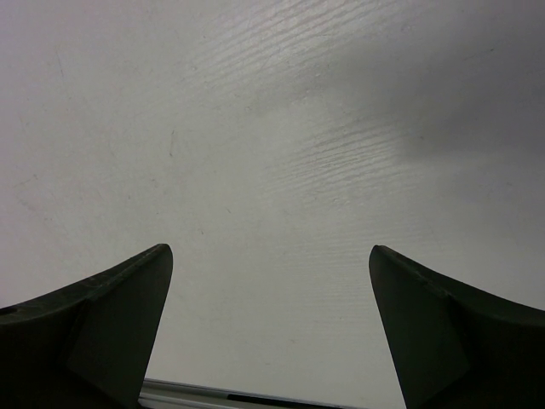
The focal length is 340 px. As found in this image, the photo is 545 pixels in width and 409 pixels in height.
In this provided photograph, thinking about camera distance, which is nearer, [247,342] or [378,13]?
[378,13]

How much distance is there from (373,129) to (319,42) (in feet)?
0.171

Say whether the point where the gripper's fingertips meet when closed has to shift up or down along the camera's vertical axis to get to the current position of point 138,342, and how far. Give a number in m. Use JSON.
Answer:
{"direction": "down", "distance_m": 0.028}

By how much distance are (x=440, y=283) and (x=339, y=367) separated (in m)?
0.245

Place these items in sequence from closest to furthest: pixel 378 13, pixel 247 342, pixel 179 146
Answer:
pixel 378 13, pixel 179 146, pixel 247 342

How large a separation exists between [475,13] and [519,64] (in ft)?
0.094

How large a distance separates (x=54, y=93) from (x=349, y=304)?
277 mm

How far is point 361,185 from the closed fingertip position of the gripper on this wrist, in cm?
8.0

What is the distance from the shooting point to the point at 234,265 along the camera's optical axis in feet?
0.920

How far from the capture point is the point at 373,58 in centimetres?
16.1

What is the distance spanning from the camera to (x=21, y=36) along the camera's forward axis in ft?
0.774

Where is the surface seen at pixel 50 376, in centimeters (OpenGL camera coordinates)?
(-4.6, -3.6, -7.0)

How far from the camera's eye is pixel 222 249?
0.904 ft

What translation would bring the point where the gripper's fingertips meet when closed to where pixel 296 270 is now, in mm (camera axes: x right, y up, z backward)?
(23, -32, -107)

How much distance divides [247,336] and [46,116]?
0.266 metres

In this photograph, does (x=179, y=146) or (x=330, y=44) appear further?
(x=179, y=146)

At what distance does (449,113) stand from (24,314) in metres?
0.179

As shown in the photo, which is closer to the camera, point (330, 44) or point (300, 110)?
point (330, 44)

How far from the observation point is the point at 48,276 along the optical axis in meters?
0.435

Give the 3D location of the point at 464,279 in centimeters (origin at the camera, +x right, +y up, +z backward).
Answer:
(12.0, -4.7, -20.5)

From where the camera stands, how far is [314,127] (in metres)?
0.190

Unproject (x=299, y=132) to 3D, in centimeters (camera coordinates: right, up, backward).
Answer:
(1.7, 4.1, -19.6)

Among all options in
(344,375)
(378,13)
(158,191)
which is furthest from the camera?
(344,375)

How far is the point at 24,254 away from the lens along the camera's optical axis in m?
0.427

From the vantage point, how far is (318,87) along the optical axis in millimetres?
178

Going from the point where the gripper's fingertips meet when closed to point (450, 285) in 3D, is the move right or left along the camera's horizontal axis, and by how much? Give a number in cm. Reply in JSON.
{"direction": "right", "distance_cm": 5.3}

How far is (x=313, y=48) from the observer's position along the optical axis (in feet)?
0.553
